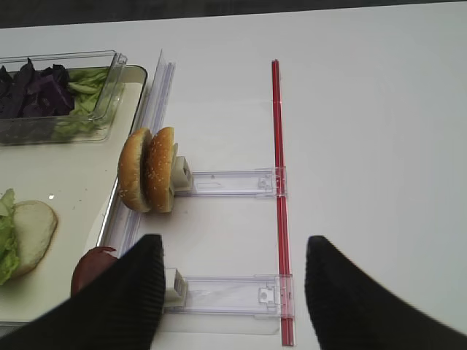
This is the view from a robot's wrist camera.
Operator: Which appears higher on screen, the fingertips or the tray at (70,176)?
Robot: the tray at (70,176)
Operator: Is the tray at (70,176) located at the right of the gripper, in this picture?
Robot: nope
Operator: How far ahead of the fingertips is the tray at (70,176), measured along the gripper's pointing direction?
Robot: about 307 millimeters
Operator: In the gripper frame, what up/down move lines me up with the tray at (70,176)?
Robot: 103 millimeters down
